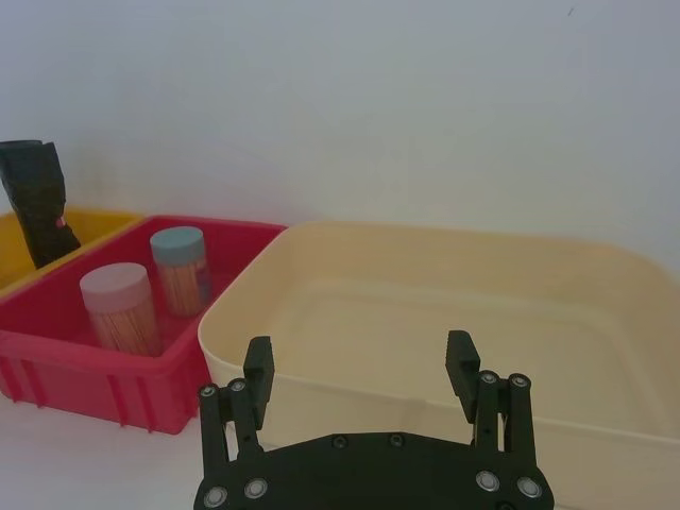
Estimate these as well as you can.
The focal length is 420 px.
How far is the surface at column 366, row 36 from where the picture was taken, in cm? Just the number. 38.6
Estimate the camera's range to the surface at column 210, row 148. Use cm. Just the number. 46.4
For this image, is the surface at column 579, row 64 less than 55 centimeters away from the camera? Answer yes or no. yes
I want to know how far the surface at column 306, row 259 is from the camera. Use cm. Just the number. 46.2
What's the z-distance of the surface at column 41, row 86 from the camera, in cm? Just the number. 47.6
